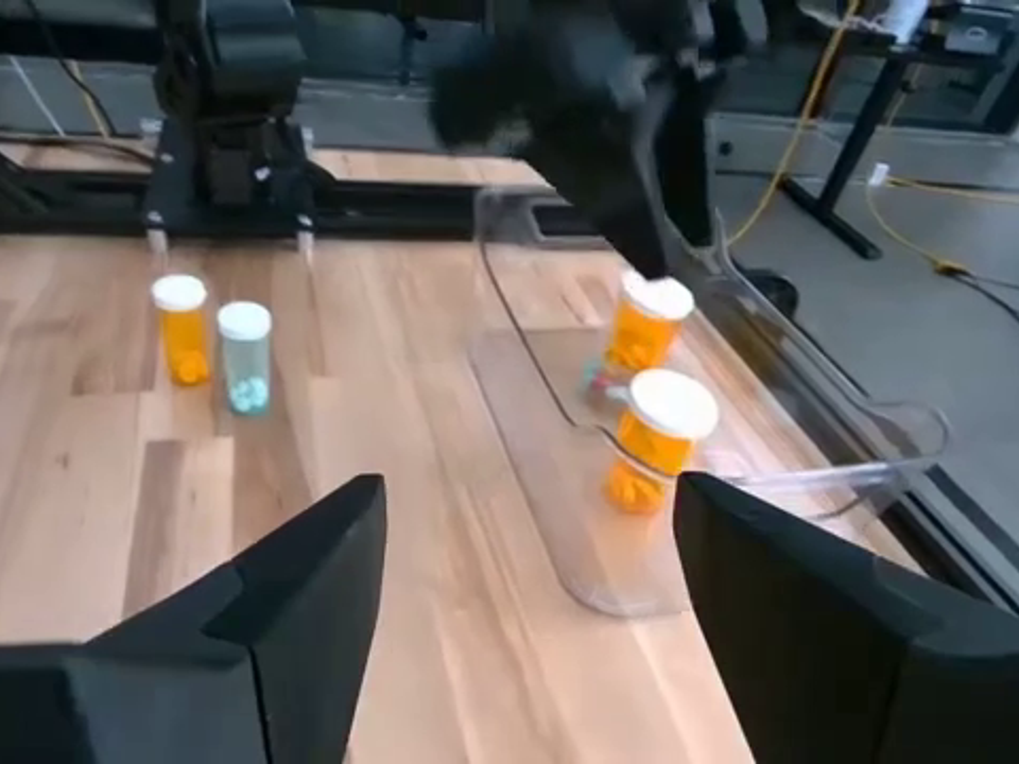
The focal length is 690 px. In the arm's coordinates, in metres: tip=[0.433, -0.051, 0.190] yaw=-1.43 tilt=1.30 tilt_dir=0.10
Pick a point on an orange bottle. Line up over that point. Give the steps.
Orange bottle: pixel (185, 330)
Where the gripper would land: below the picture
Gap right in the picture ~ -0.150 m
Gap up in the picture ~ 0.243 m
Picture right, in the arm's axes = (cos(yaw), sin(yaw)) = (cos(-1.43), sin(-1.43)) = (0.140, -0.990)
Picture up, in the arm's axes = (-sin(yaw), cos(yaw)) = (0.990, 0.140)
Move = gap right * picture right + gap up * picture up = -0.150 * (0.140, -0.990) + 0.243 * (0.990, 0.140) = (0.220, 0.183) m
Goal = tip + move = (0.433, -0.051) + (0.220, 0.183) = (0.653, 0.132) m
Distance to move = sqrt(0.220**2 + 0.183**2) = 0.286 m
Already lined up (within 0.02 m)? 0.286 >= 0.02, so no
